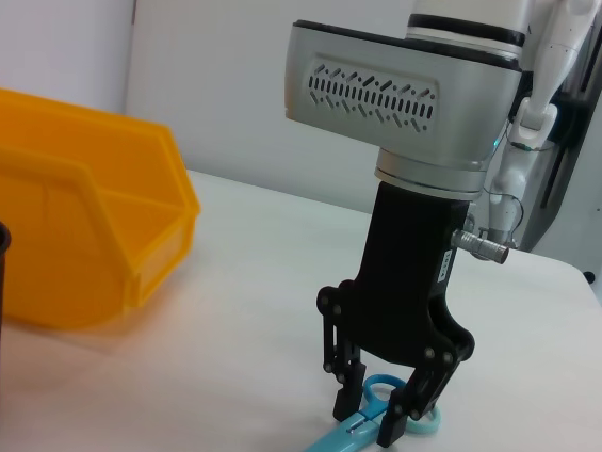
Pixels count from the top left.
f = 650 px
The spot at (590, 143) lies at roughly 72.8in from the camera.
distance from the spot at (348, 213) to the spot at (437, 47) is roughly 20.2in
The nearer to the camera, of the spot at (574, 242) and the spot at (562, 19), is the spot at (562, 19).
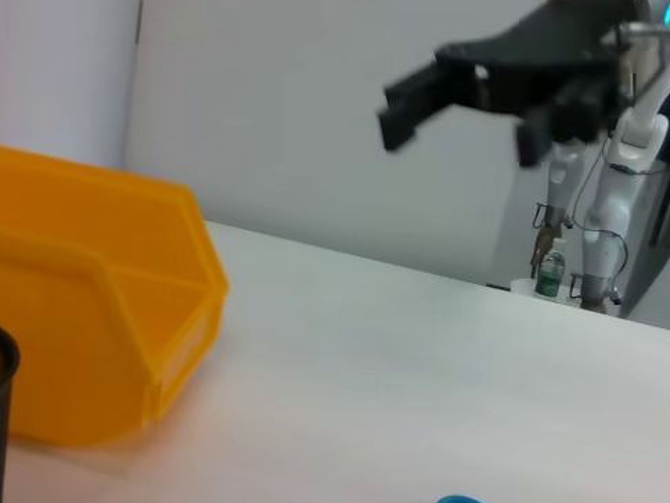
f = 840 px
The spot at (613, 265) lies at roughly 71.3in from the camera.
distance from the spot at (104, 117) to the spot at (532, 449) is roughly 19.7in
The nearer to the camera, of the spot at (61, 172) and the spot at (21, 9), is the spot at (61, 172).
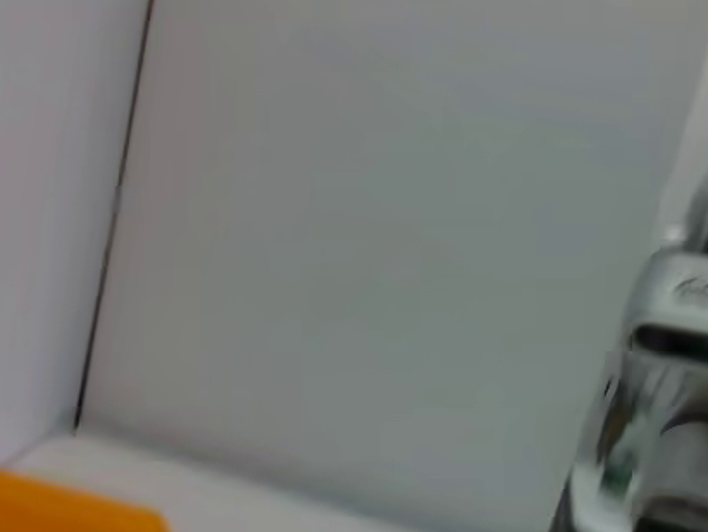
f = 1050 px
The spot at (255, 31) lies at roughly 30.3in from the camera.
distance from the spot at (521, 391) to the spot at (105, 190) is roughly 13.6in
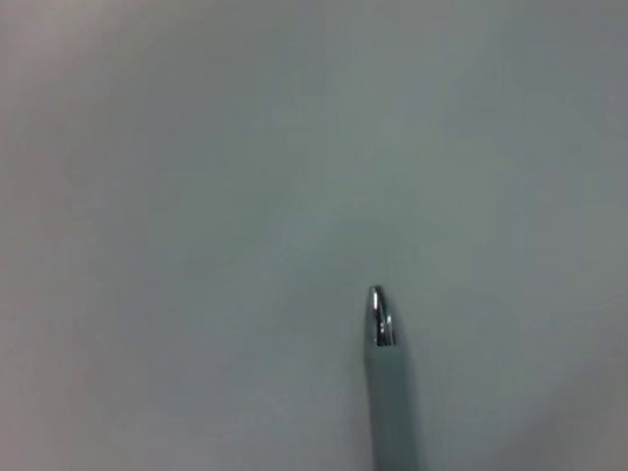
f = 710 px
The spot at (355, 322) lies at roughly 8.1in from the camera.
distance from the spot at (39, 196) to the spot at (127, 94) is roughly 1.6in
